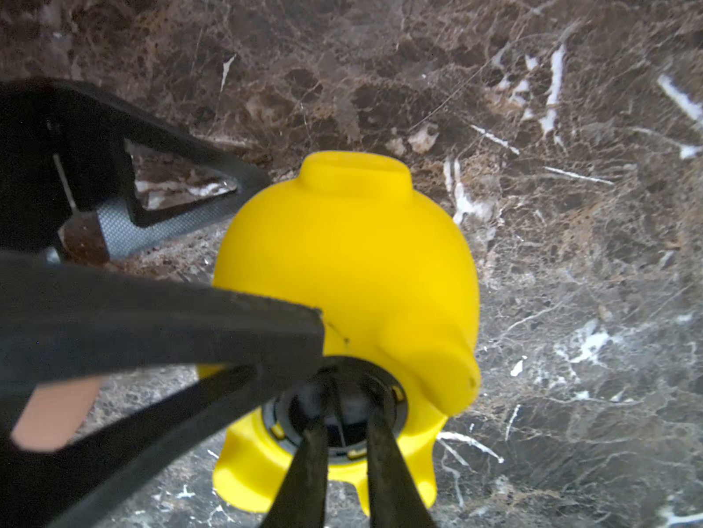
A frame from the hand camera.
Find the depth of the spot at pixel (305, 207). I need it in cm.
Maybe 8.8 cm.
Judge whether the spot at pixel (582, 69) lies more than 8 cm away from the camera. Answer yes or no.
yes
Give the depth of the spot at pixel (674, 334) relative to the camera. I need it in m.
0.188 m, roughly.
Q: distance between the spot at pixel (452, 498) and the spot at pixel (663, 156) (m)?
I'd say 0.243 m.
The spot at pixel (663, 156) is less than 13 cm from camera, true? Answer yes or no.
no
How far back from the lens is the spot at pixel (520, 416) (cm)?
Close to 20.2 cm.
